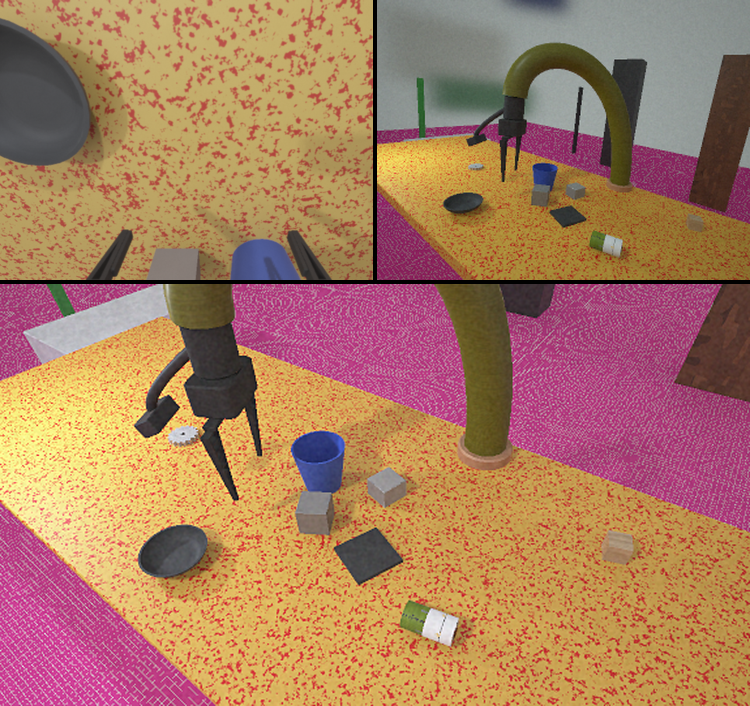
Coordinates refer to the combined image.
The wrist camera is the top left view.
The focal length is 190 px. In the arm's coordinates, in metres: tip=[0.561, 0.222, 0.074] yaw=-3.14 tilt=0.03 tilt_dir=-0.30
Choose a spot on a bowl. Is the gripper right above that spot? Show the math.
Bowl: at (22, 94)
Where the gripper would land: (212, 181)
Offset right in the picture ≈ -0.131 m
Offset up in the picture ≈ 0.071 m
Picture right, in the arm's axes = (cos(yaw), sin(yaw)) = (cos(-3.14), sin(-3.14)) = (-1.000, -0.002)
Picture up, in the arm's axes = (-sin(yaw), cos(yaw)) = (0.002, -1.000)
Move = offset right × picture right + offset up × picture up = -0.131 × (-1.000, -0.002) + 0.071 × (0.002, -1.000) = (0.131, -0.071) m
New position = tip + move = (0.561, 0.222) + (0.131, -0.071) = (0.692, 0.151) m
Length of the move = √(0.131² + (-0.071)²) = 0.149 m
Lined up (within 0.02 m)? 0.149 ≥ 0.02, so no
